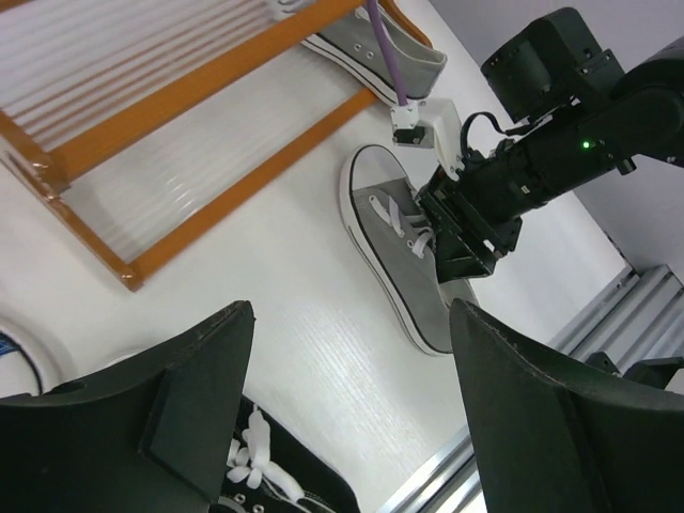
If I rotate the picture 270 degrees clockwise, is the gripper above or below the black shoe? Return JSON.
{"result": "above"}
By the rule that equal-sized things look smaller with distance, which of two equal-sized objects at these positions would seem largest, the black shoe or the grey sneaker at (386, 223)? Return JSON.
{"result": "the black shoe"}
If the black shoe were moved halfway toward the grey sneaker, would it then be left of the grey sneaker in the camera's view? Return JSON.
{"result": "yes"}
